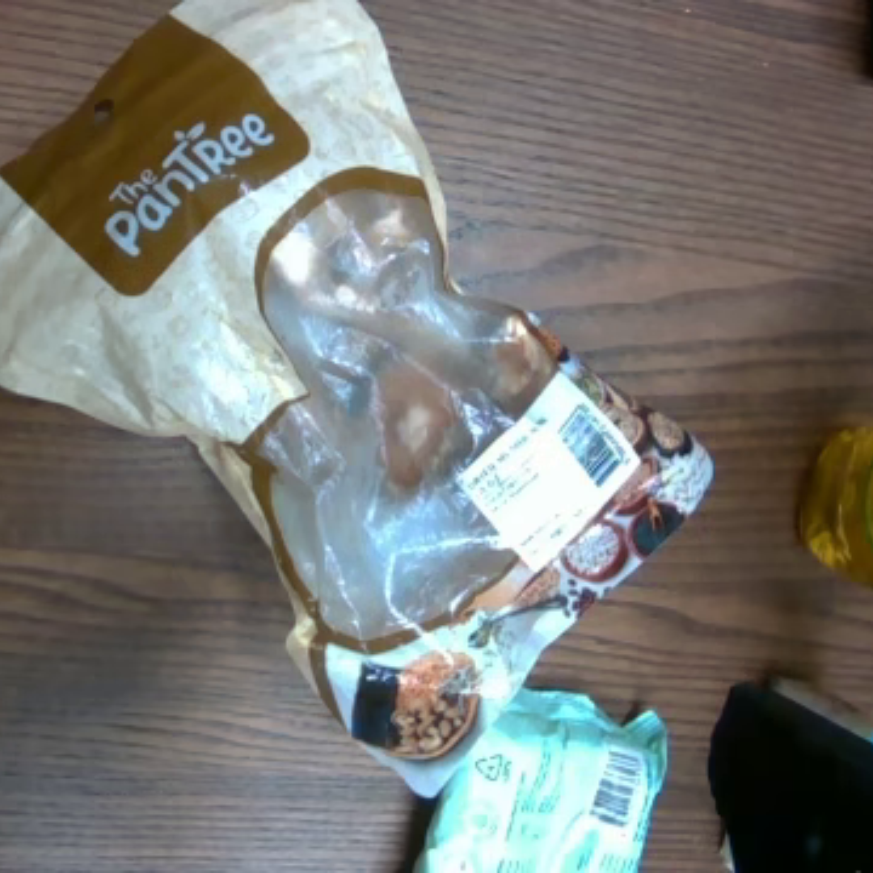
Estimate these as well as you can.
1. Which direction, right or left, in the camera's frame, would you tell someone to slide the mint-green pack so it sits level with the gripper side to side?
left
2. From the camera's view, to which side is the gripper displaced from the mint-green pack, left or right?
left
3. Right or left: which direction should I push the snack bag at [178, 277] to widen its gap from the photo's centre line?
left
